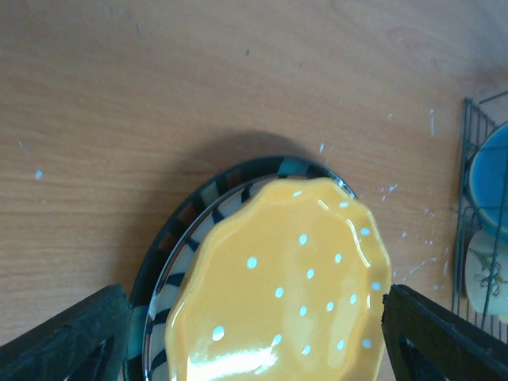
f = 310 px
(1) Advance the TCP 200 mm along its approach direction: would it remain short of the striped plate at x=176, y=252?
Solution: No
(2) Gripper pointing at the striped plate at x=176, y=252 with under 30 mm of offset from its axis?
Solution: No
